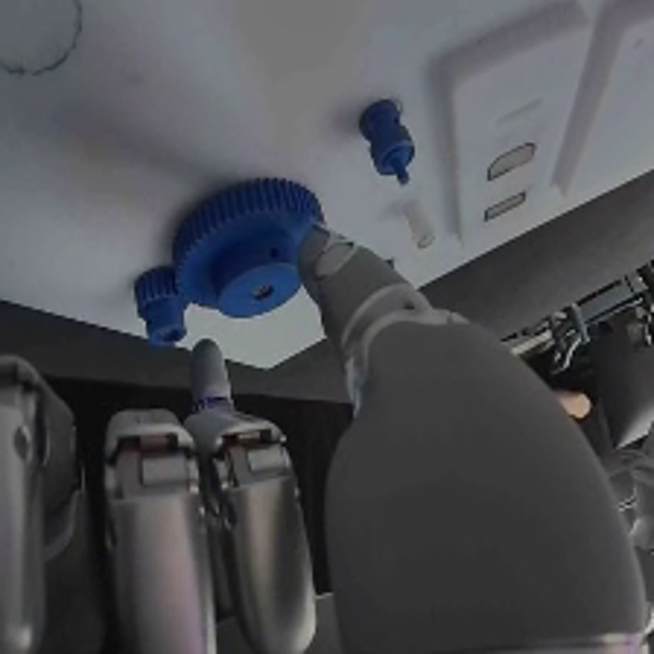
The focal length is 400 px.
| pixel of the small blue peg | x=389, y=129 |
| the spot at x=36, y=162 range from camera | 7.8 cm |
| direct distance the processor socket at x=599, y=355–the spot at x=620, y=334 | Not in this picture |
